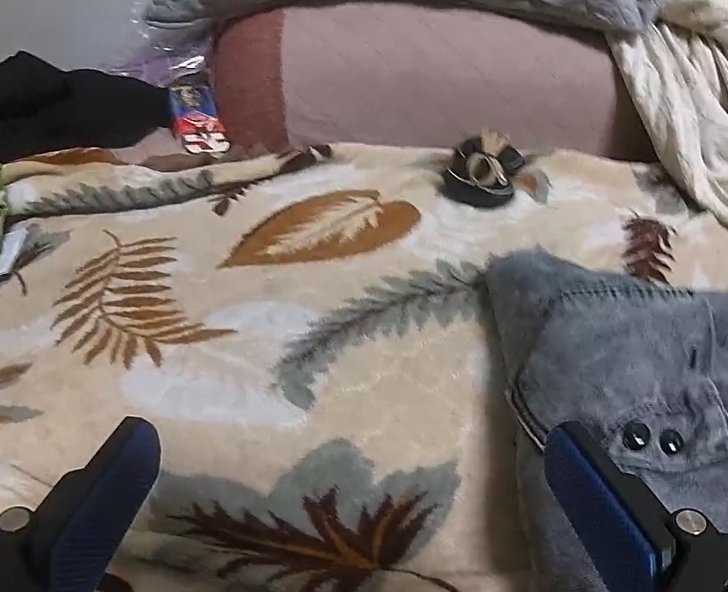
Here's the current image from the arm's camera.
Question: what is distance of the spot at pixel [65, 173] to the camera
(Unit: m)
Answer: 0.402 metres

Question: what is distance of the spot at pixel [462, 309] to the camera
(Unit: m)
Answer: 0.319 metres

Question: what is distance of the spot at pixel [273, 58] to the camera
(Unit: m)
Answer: 0.488 metres

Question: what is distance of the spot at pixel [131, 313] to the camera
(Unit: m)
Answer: 0.310 metres

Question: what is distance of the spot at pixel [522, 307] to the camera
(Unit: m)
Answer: 0.264 metres

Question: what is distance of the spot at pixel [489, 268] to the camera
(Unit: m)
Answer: 0.320 metres

